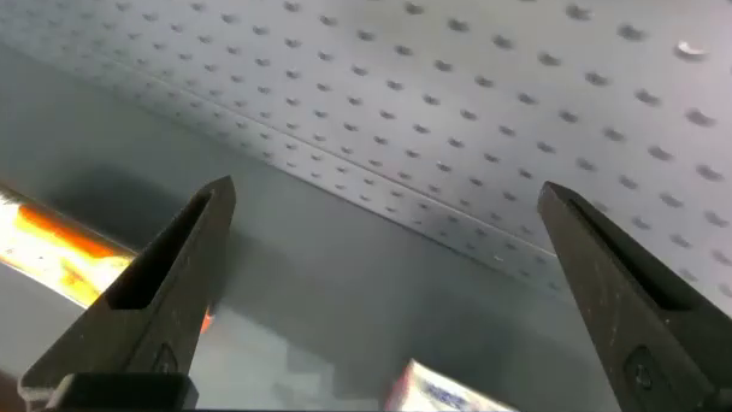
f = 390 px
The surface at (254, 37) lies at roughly 12 in from the camera.
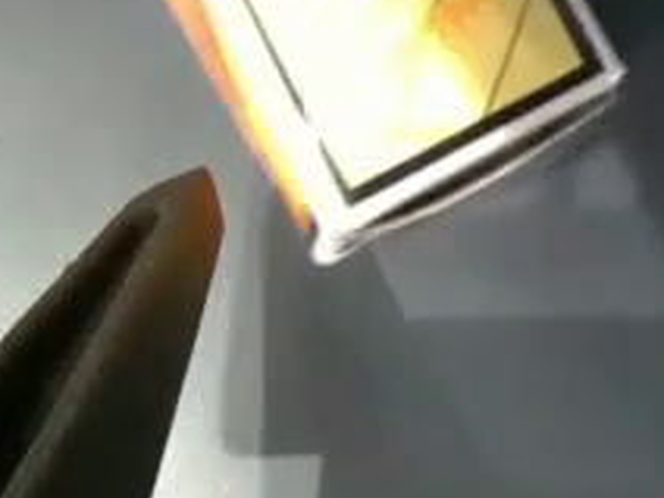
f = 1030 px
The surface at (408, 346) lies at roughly 7 in from the camera.
